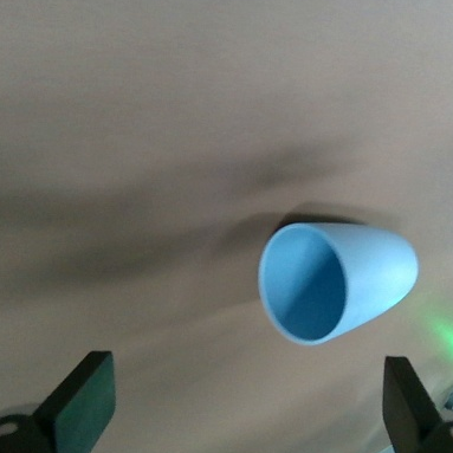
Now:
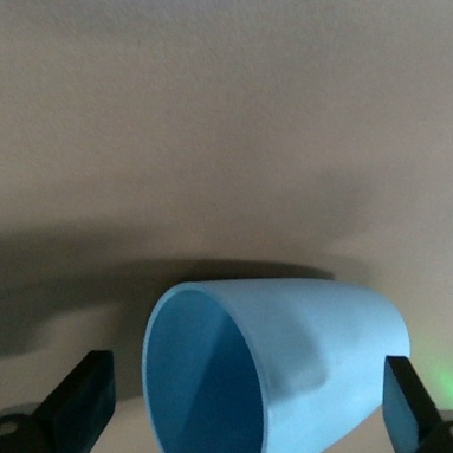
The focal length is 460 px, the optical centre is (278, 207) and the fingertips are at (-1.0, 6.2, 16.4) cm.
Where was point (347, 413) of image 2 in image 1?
[380, 301]
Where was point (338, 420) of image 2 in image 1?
[376, 306]
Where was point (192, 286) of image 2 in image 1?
[302, 226]
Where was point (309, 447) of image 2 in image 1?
[361, 318]
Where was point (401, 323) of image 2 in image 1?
[413, 260]
